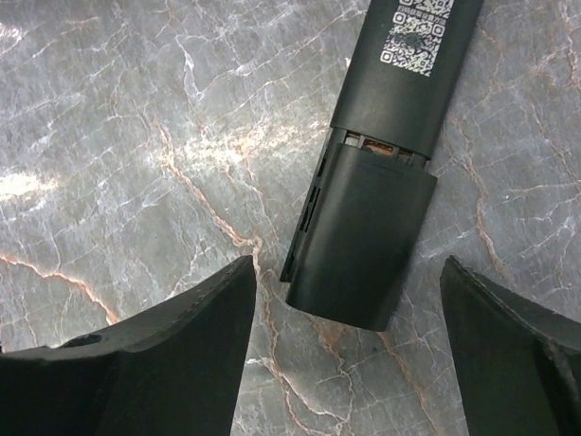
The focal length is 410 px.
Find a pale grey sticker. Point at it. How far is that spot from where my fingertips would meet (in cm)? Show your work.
Where the fingertips would meet: at (348, 263), depth ~ 15.0 cm
Pale grey sticker: at (411, 45), depth ~ 14.5 cm
Forward = object depth - fingertip depth = 14.5 - 15.0 = -0.5 cm
Right of the fingertips ~ 2.3 cm
Down from the fingertips ~ -7.8 cm
Total distance = sqrt(forward**2 + right**2 + down**2) = sqrt((-0.5)**2 + 2.3**2 + (-7.8)**2) = 8.1 cm
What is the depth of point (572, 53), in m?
0.158
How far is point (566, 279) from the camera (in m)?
0.159
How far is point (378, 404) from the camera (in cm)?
16.2
